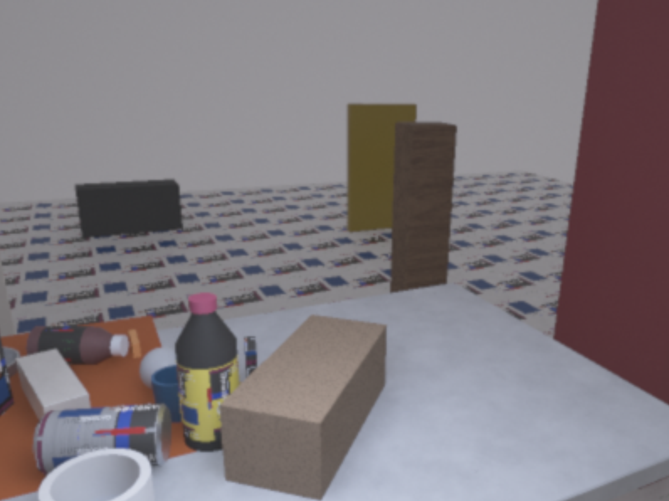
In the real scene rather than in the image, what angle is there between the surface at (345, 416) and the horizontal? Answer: 90°
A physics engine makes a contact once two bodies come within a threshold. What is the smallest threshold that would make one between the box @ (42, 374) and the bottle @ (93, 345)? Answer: 0.018 meters
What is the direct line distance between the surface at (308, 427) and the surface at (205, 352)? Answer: 0.146 meters
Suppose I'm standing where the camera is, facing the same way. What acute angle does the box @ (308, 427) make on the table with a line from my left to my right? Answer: 70°
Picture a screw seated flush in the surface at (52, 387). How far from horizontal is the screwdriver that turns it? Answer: 90°
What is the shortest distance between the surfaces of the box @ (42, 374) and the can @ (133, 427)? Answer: 0.031 meters
